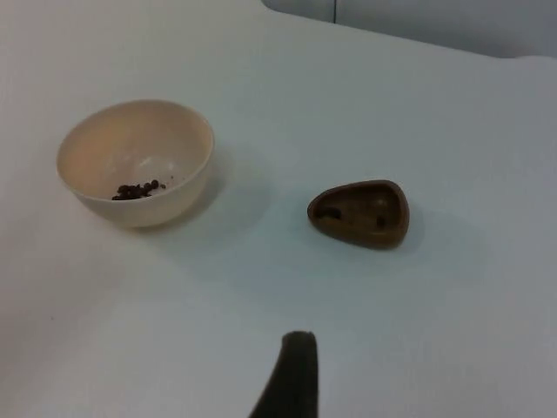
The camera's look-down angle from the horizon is 47°.
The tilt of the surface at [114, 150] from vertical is 21°.
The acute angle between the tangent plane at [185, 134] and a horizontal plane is 74°.
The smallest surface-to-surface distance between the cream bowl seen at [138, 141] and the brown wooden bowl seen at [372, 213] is 9.4cm.
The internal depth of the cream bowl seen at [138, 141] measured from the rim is 6.6cm.
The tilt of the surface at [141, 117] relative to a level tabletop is 72°.
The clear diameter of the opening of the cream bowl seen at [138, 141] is 13.7cm.
